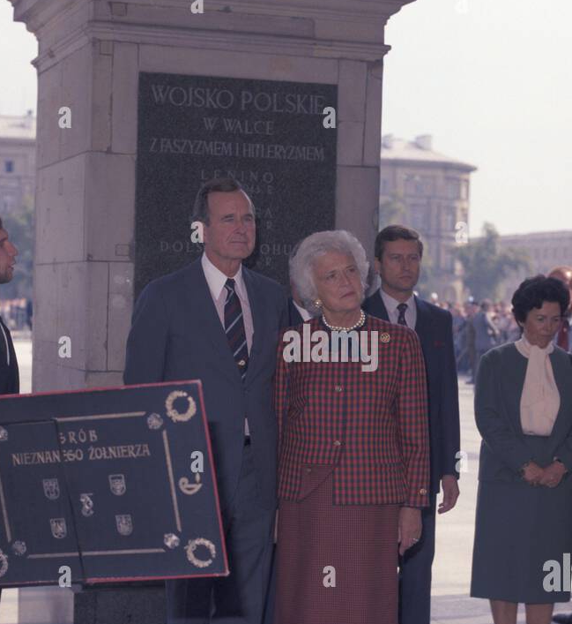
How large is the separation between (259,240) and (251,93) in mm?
648

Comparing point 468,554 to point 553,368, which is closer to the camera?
point 553,368

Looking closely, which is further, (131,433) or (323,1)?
(323,1)

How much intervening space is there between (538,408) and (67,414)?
124 inches

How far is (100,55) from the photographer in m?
6.41

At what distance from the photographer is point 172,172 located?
21.2 feet

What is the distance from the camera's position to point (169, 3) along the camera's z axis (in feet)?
21.3

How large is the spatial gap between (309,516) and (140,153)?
2.12 meters

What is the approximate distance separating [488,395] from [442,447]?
34 cm

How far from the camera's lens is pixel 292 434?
198 inches

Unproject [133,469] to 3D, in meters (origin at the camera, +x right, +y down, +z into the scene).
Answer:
(-0.35, 0.36, 3.38)

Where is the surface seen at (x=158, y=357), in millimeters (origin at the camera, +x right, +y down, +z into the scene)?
(-443, 160, 5151)

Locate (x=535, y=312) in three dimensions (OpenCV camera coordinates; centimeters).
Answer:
(104, 0, 615)

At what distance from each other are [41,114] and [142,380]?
263 centimetres

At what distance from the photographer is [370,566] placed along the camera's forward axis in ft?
16.2

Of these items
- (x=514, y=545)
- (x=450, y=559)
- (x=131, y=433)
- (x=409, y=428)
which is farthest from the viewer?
(x=450, y=559)

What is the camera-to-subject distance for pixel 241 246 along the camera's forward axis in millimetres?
5166

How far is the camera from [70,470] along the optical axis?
341 centimetres

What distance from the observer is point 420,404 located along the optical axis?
5065 mm

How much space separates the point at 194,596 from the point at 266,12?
2.72 meters

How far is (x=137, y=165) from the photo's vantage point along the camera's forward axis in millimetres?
6419

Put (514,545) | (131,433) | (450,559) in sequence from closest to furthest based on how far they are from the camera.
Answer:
(131,433) < (514,545) < (450,559)

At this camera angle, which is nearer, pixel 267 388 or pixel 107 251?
pixel 267 388
